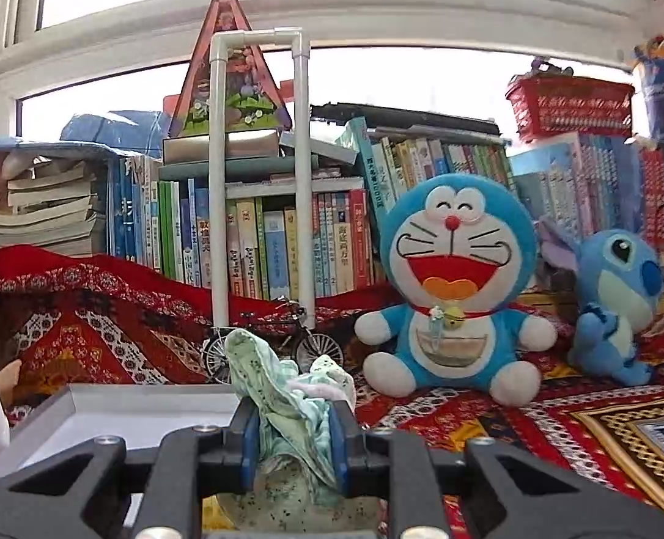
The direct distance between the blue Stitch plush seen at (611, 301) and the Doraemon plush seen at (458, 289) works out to 8 in.
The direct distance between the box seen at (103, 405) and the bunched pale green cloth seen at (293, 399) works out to 16 in.
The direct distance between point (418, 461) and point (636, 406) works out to 18 in.
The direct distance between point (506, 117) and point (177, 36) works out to 24 in.
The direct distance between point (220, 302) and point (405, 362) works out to 9 in.
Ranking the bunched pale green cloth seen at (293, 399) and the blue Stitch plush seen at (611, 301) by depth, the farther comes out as the blue Stitch plush.
